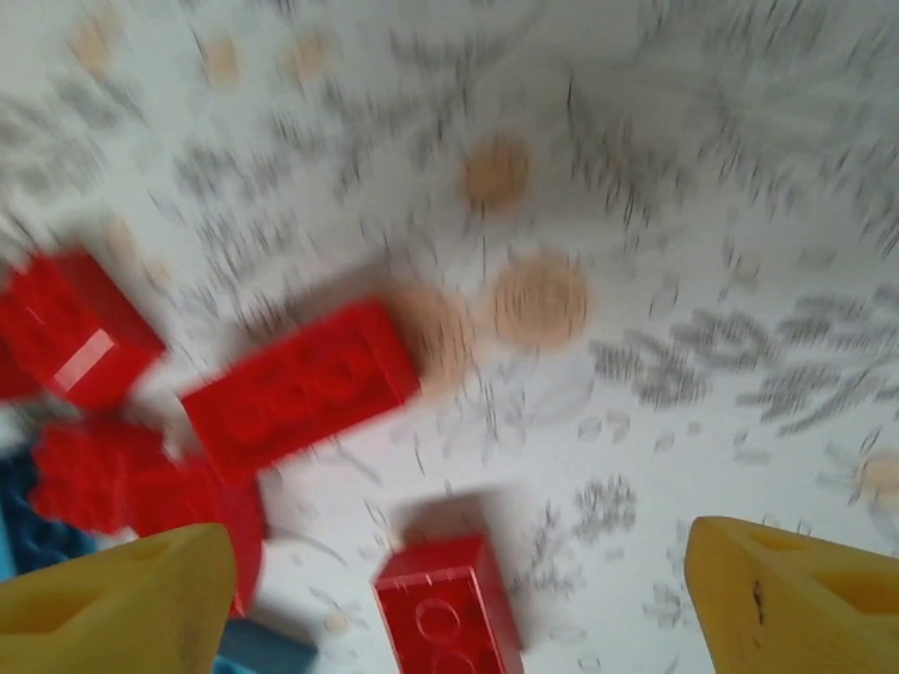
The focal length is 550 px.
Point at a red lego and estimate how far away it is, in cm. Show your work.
Pixel: (441, 593)
Edges: (389, 631), (505, 599)
Size in the image = sqrt((505 - 389)**2 + (631 - 599)**2) = 120 px
Real size ~ 3.6 cm
Depth = focal length * real size / size in the image = 550 * 3.6 / 120 = 16.5 cm
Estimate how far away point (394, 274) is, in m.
0.17
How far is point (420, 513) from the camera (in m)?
0.18
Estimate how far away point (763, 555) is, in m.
0.07
